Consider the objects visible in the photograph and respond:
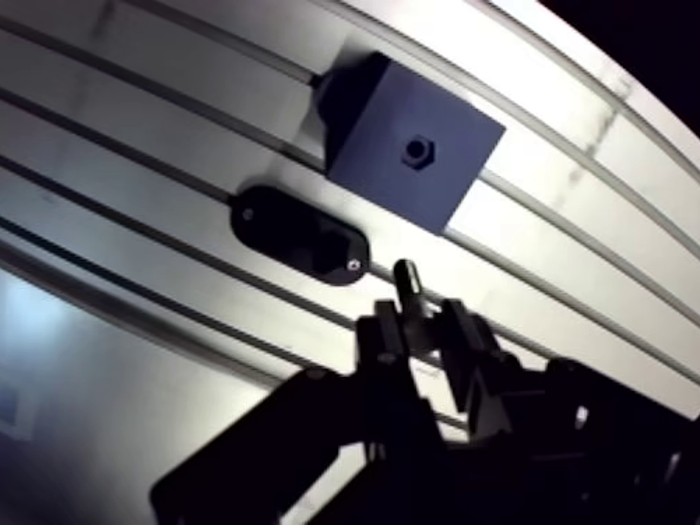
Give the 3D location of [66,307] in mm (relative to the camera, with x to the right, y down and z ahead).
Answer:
(-224, 36, 382)

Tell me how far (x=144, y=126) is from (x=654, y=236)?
0.402 meters

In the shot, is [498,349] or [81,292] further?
[81,292]

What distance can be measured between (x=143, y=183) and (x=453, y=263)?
0.232 meters

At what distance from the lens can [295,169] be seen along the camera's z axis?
359mm

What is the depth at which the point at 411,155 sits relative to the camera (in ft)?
0.970

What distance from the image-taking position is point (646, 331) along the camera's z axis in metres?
0.435

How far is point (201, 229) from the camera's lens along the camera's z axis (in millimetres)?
373

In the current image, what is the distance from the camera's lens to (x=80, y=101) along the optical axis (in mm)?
326

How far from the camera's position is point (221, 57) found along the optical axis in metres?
0.321

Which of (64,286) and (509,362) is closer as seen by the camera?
(509,362)

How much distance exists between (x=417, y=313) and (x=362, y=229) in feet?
0.684

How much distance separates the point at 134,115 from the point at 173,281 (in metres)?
0.129

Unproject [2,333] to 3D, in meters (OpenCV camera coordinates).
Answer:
(-0.300, 0.061, 0.390)

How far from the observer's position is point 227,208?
0.368 metres

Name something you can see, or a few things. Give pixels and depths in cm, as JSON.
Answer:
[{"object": "blue block", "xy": [370, 105], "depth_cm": 27.2}, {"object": "black holder", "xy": [298, 232], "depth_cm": 36.3}, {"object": "tabletop", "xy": [602, 295], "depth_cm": 41.4}]

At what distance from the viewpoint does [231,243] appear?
380mm

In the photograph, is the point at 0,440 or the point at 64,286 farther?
the point at 0,440
